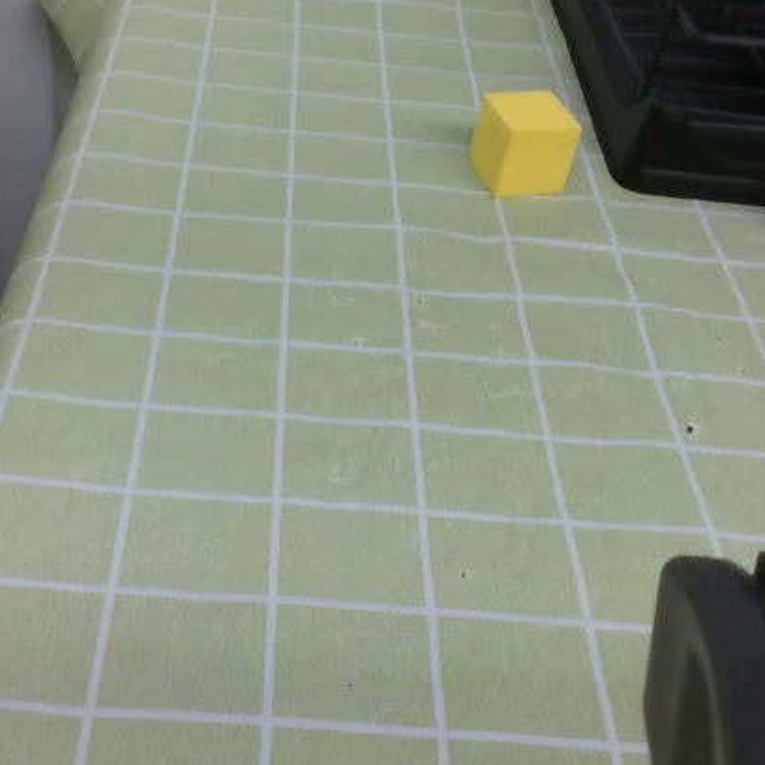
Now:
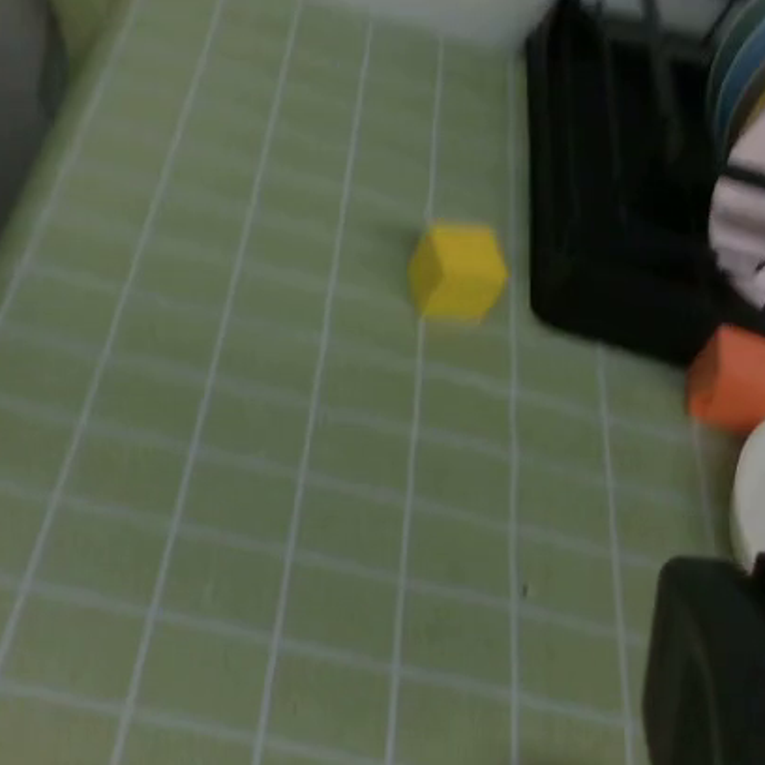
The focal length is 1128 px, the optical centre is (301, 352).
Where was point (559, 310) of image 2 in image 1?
[642, 168]
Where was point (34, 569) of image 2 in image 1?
[136, 475]
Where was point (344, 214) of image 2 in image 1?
[390, 122]
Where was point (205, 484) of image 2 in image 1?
[305, 375]
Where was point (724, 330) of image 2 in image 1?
out of view
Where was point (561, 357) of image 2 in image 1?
[658, 214]
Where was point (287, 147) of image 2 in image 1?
[317, 74]
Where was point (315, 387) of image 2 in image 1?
[402, 273]
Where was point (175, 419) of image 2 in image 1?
[258, 319]
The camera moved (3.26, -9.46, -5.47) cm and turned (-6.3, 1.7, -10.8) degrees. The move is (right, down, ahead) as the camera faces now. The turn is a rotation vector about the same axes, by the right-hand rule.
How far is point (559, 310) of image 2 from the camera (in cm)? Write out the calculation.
In image 1: (642, 168)
Lens distortion: small
Corrected for the turn = (642, 168) rotated by (6.3, -1.7, 10.8) degrees = (653, 107)
Shift in y = 107 - 310 = -203 px
Pixels from centre = 107 - 352 = -245 px
Depth = (focal length * move down - pixels from centre * move ahead) / shift = (1128 * (-9.46) - (-245) * (-5.47)) / (-203) = (-10670.88 - 1340.15) / (-203) = -12011.03 / (-203) = 59.2 cm
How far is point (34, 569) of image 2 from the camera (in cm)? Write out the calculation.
In image 1: (136, 475)
Lens distortion: small
Corrected for the turn = (136, 475) rotated by (6.3, -1.7, 10.8) degrees = (94, 315)
Shift in y = 315 - 569 = -254 px
Pixels from centre = 315 - 352 = -37 px
Depth = (focal length * move down - pixels from centre * move ahead) / shift = (1128 * (-9.46) - (-37) * (-5.47)) / (-254) = (-10670.88 - 202.39) / (-254) = -10873.27 / (-254) = 42.8 cm
